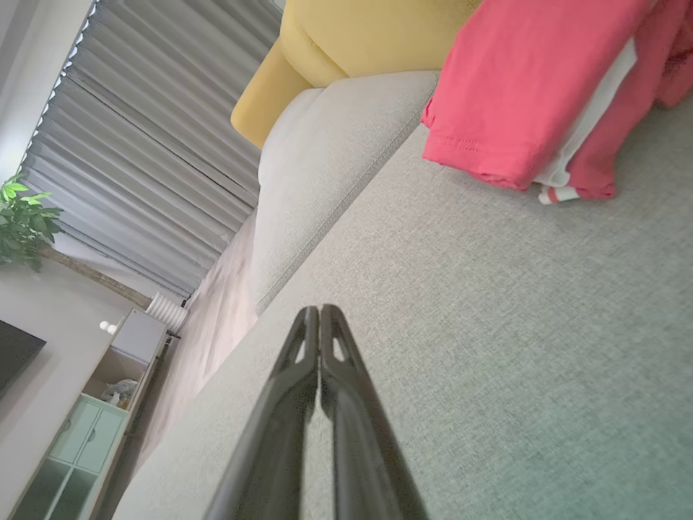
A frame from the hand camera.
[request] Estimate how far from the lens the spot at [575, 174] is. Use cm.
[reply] 16.5 centimetres
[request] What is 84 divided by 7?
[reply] 12
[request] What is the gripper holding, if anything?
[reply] Nothing
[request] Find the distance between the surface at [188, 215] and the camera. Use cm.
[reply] 367.5 centimetres
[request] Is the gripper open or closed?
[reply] The gripper looks closed, with its two fingertips together.
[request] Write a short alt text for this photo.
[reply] A tilted view of a robot gripper over a light grey sofa with folded red fabric and a yellow cushion in a living room.
